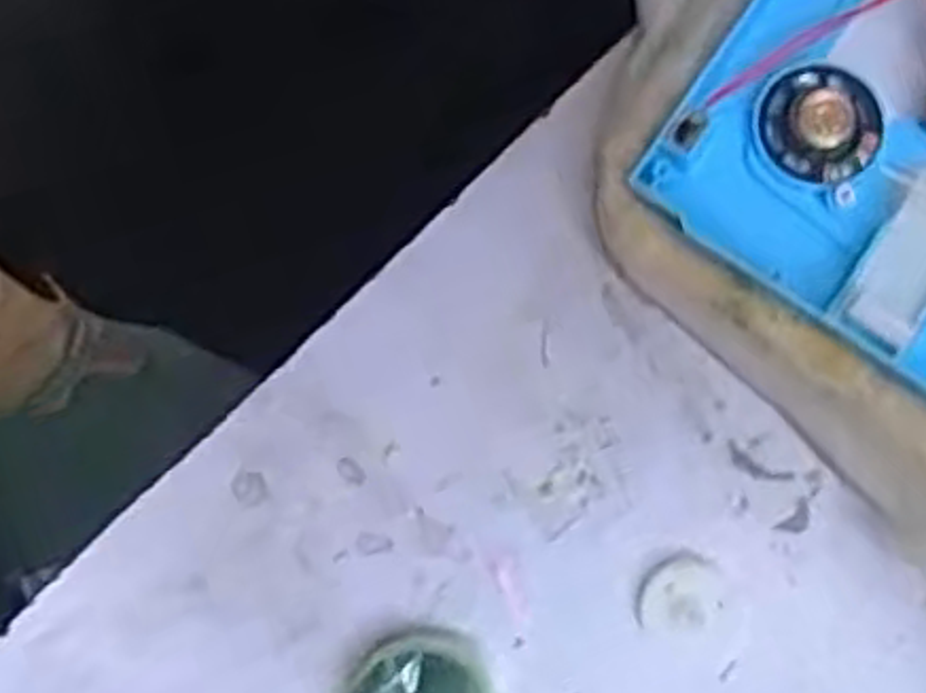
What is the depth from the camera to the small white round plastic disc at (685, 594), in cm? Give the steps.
Edge pixels: (635, 599), (725, 599)
Physical size parallel to the image plane ≈ 2.2 cm
Apparent size = 725 - 635 = 90 px
Focal length ≈ 1210 px
Depth = focal length × physical size / apparent size = 1210 × 2.2 / 90 = 29.6 cm
